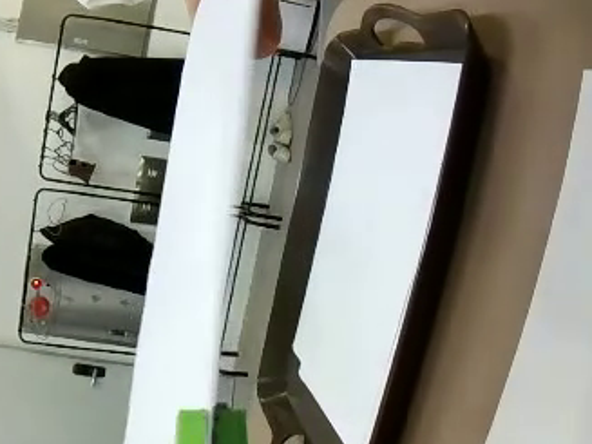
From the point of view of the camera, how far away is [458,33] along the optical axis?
0.342 m

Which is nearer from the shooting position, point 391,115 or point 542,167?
point 542,167

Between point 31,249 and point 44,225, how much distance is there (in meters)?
0.167

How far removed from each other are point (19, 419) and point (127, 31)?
258.3 cm

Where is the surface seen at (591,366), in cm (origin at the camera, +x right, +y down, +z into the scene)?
(11.6, 5.4, 23.4)

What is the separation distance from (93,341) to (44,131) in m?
1.332

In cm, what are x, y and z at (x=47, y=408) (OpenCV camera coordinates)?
(-159.8, 122.3, 397.4)

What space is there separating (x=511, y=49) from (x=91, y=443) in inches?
170.51

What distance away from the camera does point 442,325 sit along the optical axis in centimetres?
35.2

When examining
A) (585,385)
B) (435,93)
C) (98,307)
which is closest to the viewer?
(585,385)

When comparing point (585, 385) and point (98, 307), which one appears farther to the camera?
point (98, 307)

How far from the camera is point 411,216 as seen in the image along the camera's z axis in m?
0.393

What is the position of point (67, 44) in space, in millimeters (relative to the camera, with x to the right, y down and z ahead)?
(-1241, -1004, 3431)

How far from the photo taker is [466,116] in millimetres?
334

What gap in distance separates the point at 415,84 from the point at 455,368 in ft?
0.565

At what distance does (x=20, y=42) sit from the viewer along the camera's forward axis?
3.444 meters

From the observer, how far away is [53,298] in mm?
3803

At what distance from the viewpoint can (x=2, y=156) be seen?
3565 mm

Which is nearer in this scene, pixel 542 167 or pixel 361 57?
pixel 542 167

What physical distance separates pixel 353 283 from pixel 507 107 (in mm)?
194

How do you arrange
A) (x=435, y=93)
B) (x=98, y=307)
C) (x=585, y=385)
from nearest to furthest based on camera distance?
(x=585, y=385), (x=435, y=93), (x=98, y=307)

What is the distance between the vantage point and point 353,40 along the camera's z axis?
506 mm

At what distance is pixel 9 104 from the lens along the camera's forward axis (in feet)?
11.511
